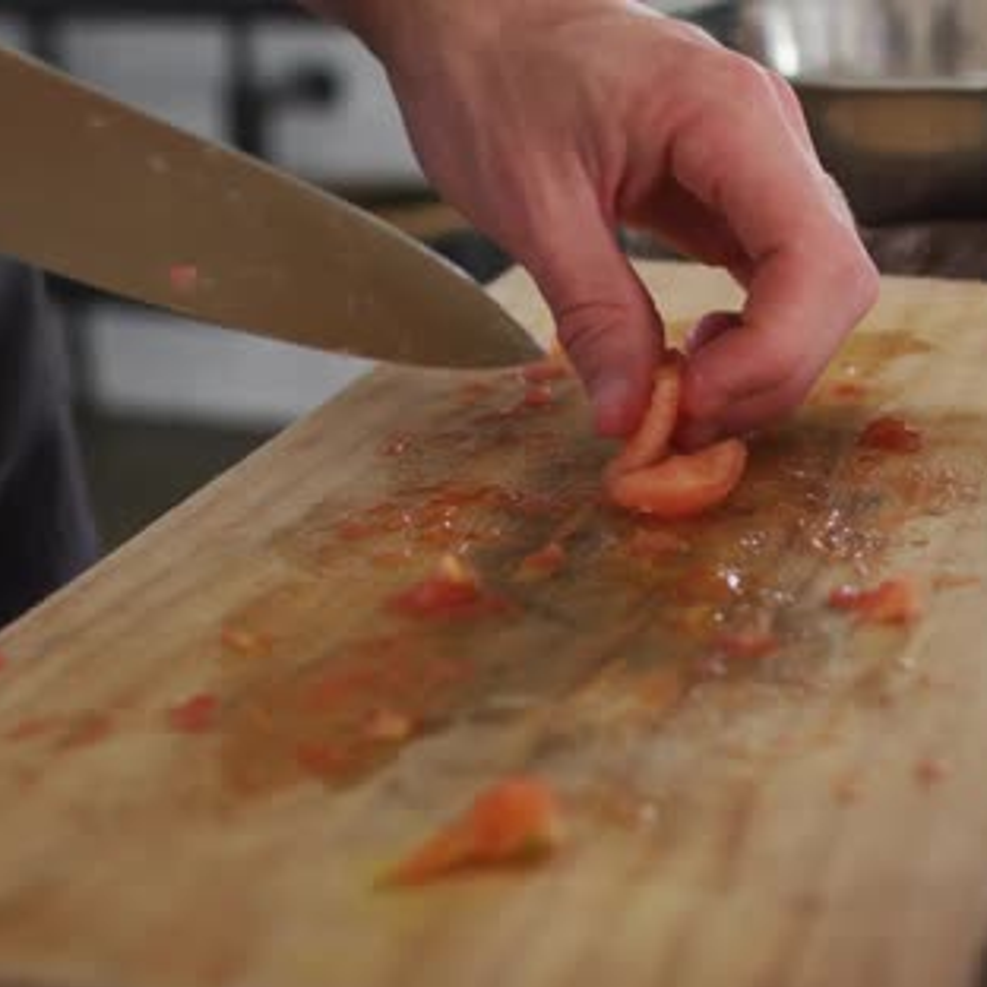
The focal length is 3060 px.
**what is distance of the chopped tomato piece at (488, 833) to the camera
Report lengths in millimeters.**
It's about 614 millimeters away.

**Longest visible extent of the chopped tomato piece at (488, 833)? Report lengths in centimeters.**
Somewhere around 3.7 centimeters.

